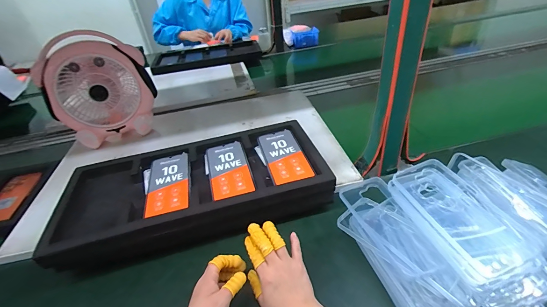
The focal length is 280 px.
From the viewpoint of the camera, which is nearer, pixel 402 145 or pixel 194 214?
pixel 194 214

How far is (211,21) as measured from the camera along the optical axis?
5.331 ft

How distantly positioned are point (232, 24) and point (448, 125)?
1.72 m

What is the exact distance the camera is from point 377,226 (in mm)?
457

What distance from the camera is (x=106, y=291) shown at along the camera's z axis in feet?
1.51

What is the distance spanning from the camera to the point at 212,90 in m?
1.03

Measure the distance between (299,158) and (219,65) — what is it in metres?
0.82

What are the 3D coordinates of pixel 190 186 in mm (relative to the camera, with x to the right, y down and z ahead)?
(-152, 61, 523)

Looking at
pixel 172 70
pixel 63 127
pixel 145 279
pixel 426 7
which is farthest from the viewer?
pixel 172 70

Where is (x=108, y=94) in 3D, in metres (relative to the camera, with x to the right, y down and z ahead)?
(-0.425, -0.151, 0.732)

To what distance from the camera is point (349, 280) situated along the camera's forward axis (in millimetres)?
441

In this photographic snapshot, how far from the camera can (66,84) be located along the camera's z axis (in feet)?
2.42

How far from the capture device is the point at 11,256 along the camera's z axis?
0.51 m

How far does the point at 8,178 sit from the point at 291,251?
0.76 metres

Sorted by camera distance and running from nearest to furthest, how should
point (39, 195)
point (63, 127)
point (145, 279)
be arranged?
point (145, 279), point (39, 195), point (63, 127)

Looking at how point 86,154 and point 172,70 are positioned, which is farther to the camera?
point 172,70

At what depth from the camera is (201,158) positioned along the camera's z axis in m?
0.60

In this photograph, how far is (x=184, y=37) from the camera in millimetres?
1637

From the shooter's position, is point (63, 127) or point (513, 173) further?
point (63, 127)

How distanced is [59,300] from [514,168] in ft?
2.67

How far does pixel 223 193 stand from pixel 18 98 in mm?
1209

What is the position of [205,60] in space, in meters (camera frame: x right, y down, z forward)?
(-0.307, -0.421, 1.280)

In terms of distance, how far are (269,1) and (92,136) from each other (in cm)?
91.5
